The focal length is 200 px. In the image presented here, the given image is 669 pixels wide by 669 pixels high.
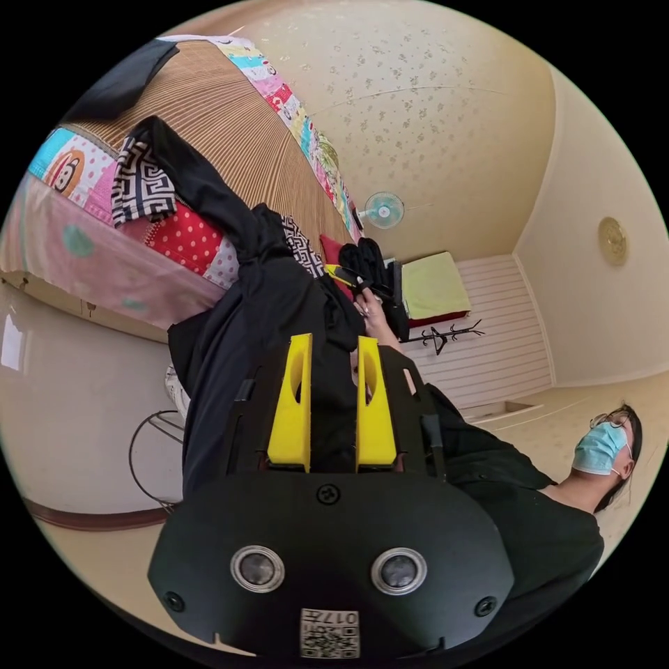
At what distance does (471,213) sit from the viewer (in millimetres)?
2018

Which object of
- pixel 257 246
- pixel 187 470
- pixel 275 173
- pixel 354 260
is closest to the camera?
pixel 187 470

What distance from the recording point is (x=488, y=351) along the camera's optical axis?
2595mm

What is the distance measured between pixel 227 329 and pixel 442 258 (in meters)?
3.397

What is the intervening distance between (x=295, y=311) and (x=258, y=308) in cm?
6.2

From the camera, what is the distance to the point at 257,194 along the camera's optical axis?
0.431 m

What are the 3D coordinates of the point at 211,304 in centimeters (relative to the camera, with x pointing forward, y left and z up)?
(41.8, 30.6, 8.8)

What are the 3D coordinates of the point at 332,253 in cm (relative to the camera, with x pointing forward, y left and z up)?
(85.6, 2.3, 40.3)

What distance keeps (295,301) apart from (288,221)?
332 millimetres

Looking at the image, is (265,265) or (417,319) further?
(417,319)

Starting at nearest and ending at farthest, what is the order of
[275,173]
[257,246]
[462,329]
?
[257,246]
[275,173]
[462,329]

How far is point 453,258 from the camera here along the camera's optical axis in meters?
2.945

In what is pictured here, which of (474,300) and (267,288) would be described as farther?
(474,300)

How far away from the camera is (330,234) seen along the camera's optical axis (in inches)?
39.53

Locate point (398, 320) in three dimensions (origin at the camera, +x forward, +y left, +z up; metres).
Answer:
(1.072, -0.339, 0.113)

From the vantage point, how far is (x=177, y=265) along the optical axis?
270mm

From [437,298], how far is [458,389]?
1449 millimetres

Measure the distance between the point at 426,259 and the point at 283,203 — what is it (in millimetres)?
2985

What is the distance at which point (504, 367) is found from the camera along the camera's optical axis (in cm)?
245.6

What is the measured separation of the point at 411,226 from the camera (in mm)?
2386

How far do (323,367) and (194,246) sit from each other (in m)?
0.323

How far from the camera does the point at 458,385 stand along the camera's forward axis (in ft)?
8.855

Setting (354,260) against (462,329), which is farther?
(462,329)
